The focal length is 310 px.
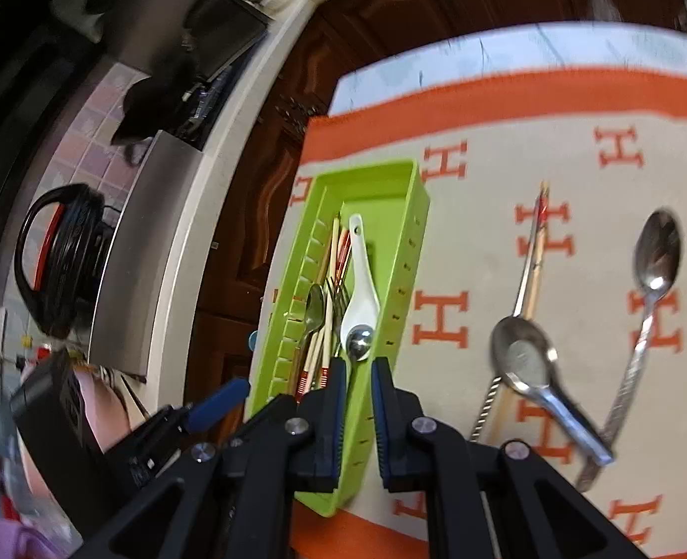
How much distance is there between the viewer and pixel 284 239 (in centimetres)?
36.7

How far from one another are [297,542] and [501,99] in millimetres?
518

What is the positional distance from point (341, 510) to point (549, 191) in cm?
33.4

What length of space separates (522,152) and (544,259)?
0.340ft

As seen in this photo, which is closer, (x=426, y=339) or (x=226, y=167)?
(x=426, y=339)

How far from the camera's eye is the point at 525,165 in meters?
0.217

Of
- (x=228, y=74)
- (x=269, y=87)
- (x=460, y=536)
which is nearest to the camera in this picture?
(x=460, y=536)

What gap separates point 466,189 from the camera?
247 mm

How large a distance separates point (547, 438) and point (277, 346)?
24.5 centimetres

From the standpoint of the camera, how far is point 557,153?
20.0cm

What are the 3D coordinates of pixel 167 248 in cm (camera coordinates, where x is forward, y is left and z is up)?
(38.8, 25.6, 4.5)

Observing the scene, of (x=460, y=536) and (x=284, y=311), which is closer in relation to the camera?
(x=460, y=536)

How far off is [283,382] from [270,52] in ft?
1.883

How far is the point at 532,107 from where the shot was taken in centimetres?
22.2

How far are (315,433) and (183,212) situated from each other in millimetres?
423

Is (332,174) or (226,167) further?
(226,167)

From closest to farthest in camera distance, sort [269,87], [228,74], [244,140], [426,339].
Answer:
[426,339]
[244,140]
[269,87]
[228,74]

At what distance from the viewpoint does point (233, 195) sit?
1.417 feet

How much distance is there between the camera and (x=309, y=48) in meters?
0.575

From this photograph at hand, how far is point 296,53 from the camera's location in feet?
1.771

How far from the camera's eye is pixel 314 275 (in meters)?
0.309

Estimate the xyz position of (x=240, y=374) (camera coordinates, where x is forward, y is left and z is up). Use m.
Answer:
(0.434, 0.160, -0.145)

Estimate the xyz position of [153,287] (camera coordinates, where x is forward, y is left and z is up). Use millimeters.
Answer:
(370, 267, -10)
